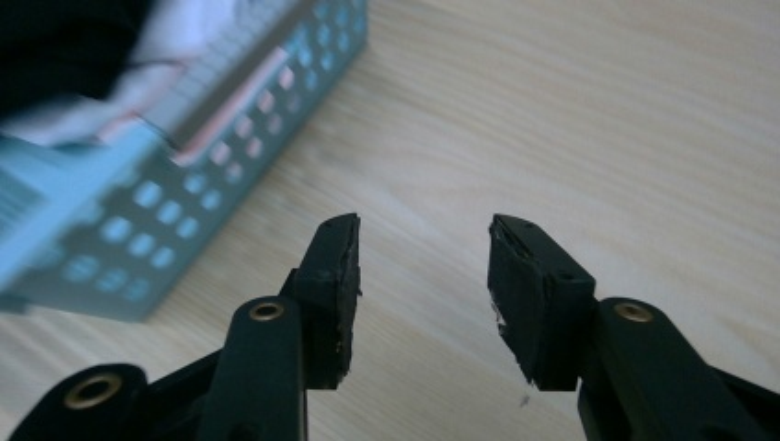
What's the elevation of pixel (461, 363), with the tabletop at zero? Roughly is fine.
0 mm
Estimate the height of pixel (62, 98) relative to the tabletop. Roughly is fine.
25 mm
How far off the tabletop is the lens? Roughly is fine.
176 mm
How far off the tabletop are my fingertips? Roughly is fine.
70 mm
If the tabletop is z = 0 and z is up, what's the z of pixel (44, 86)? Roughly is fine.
31 mm
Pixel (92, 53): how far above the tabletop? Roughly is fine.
33 mm
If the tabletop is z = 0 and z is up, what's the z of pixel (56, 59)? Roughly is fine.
34 mm
